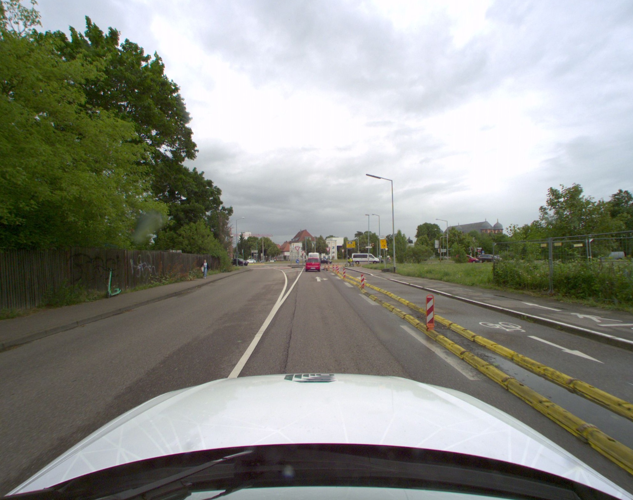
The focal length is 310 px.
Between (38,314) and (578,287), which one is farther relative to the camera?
(578,287)

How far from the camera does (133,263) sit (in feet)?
50.4

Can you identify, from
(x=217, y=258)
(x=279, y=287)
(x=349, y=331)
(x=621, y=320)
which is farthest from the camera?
(x=217, y=258)

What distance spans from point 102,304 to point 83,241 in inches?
117

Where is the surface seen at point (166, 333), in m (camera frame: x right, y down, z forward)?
(-3.24, 1.76, 6.37)

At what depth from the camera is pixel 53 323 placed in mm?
7178

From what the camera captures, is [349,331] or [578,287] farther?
[578,287]

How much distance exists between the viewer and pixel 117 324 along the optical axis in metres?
7.40

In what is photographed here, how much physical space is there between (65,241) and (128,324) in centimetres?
567

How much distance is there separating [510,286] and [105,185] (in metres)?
14.9

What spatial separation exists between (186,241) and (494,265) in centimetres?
3207

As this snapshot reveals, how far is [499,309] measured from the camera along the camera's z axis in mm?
8736

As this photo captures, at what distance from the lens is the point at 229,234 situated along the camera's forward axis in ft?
150

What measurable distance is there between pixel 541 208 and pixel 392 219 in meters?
11.0

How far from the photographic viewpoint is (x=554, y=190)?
61.1 feet

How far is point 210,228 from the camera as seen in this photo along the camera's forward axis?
42601 mm

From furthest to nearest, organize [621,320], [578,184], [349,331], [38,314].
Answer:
[578,184]
[38,314]
[621,320]
[349,331]

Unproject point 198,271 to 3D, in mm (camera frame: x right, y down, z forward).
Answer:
(-10730, 1936, 26957)

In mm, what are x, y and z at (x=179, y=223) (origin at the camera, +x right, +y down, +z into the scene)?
(-18049, -3451, 39421)

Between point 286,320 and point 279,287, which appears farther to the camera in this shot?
point 279,287

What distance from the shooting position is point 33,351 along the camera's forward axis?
17.4ft

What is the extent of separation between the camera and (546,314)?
7.59m

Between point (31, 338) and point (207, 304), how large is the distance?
5172 mm
